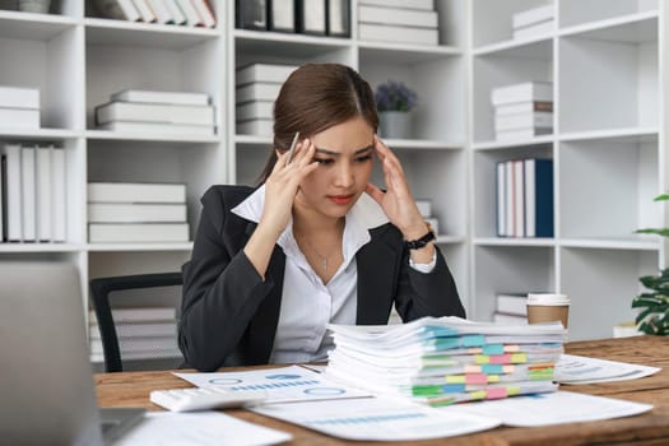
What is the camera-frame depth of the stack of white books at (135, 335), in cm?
233.8
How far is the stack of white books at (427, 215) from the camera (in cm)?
378.9
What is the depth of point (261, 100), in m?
3.41
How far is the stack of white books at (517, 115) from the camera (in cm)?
358.2
